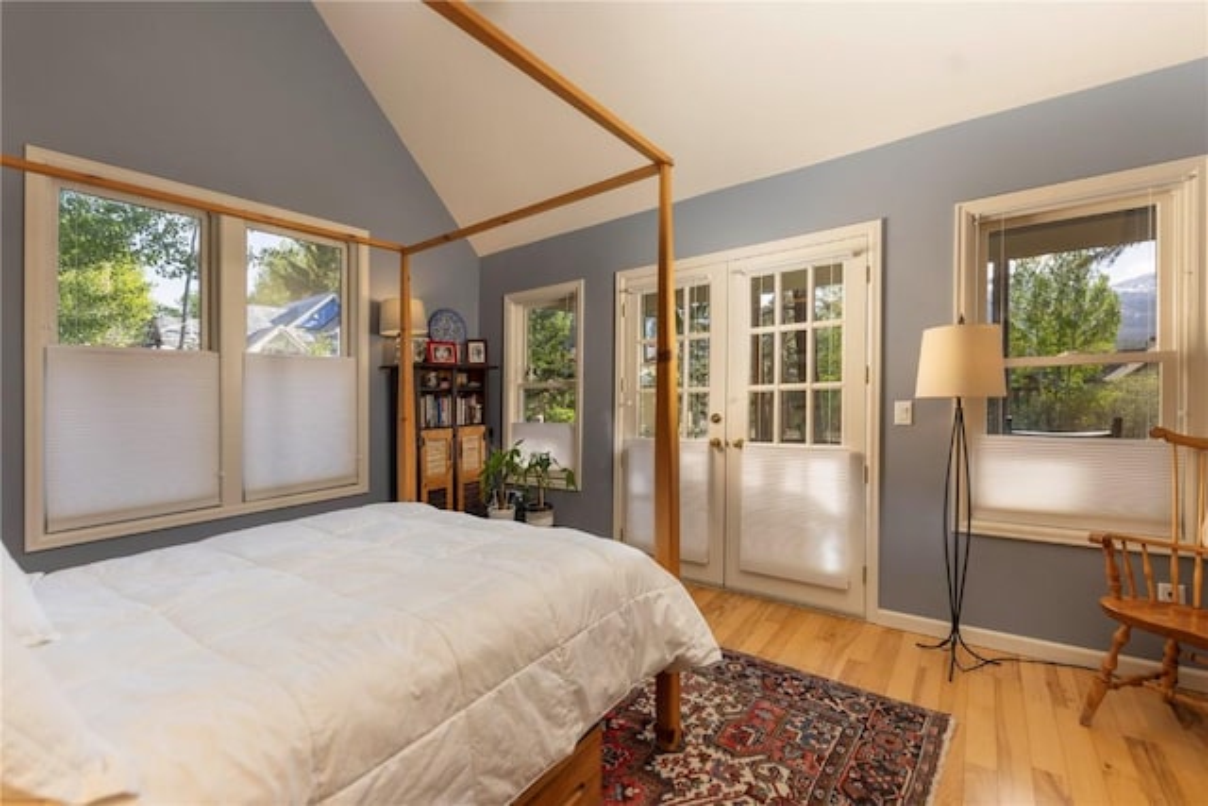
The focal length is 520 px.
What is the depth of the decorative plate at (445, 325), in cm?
412.3
